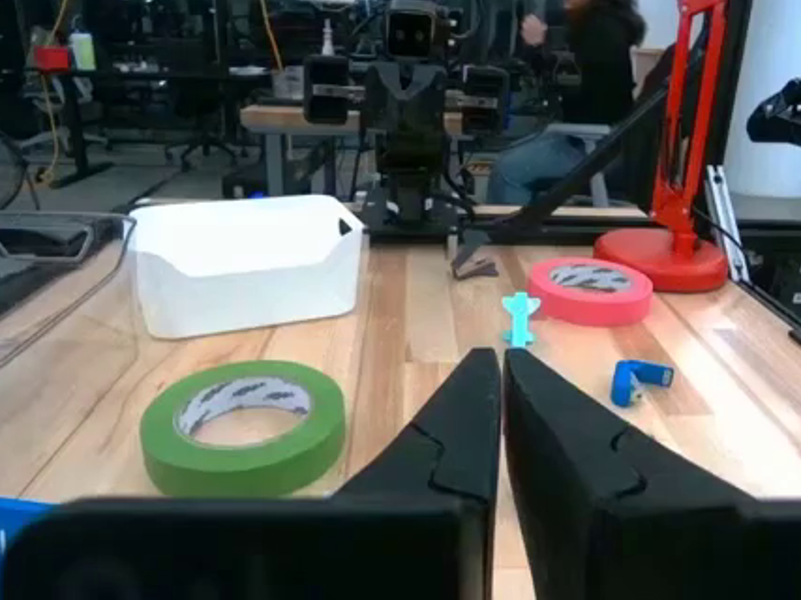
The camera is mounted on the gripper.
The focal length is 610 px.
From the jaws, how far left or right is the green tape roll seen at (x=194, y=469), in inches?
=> Left by 5.7 inches
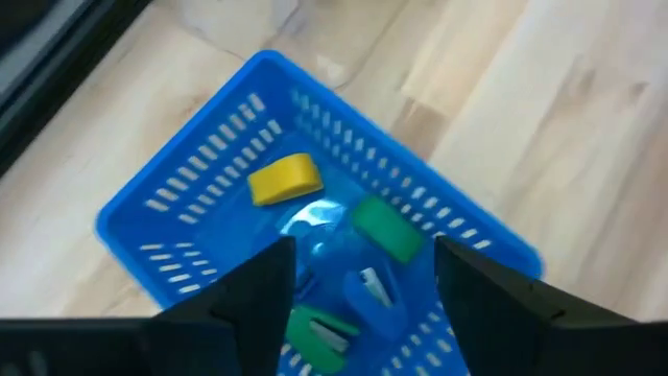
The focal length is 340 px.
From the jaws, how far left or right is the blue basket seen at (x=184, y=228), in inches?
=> Left by 3.6 inches
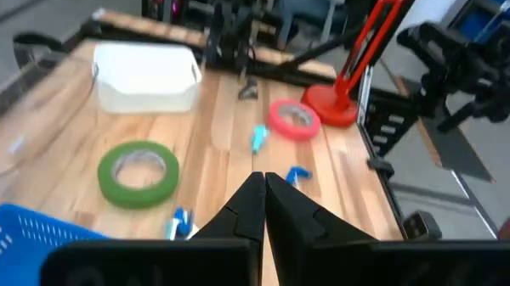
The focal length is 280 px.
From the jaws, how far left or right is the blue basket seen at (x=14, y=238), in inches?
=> Left by 11.0 inches
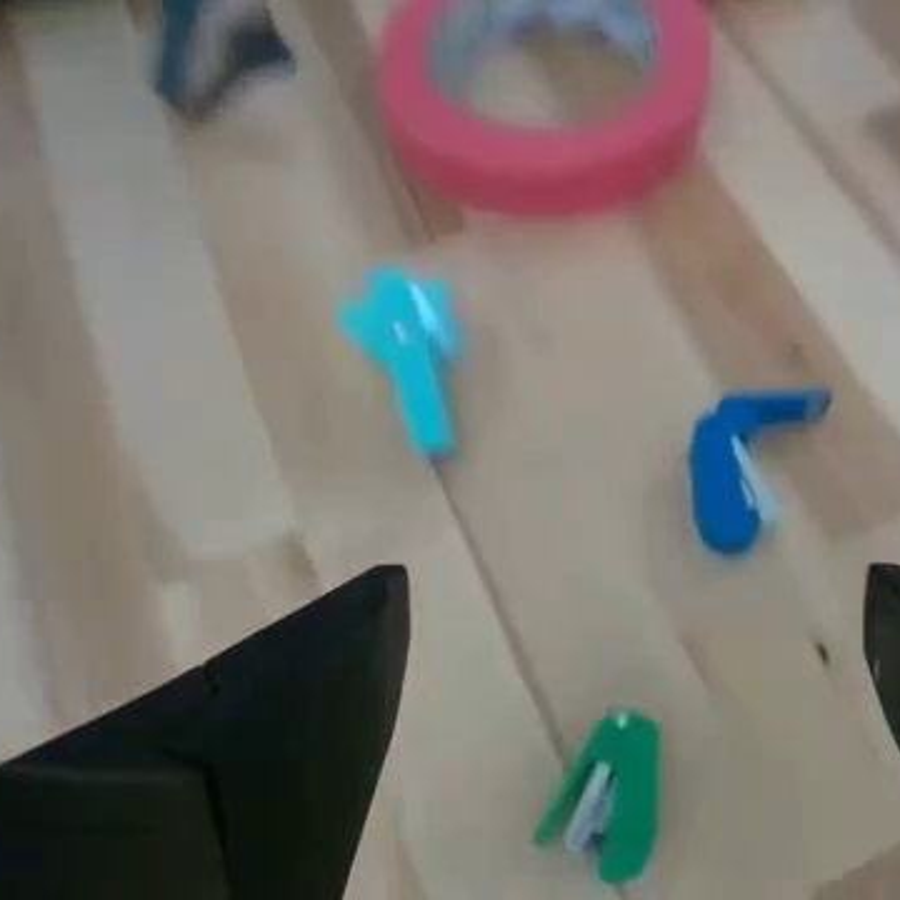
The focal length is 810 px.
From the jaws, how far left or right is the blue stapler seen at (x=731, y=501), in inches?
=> Right by 1.4 inches
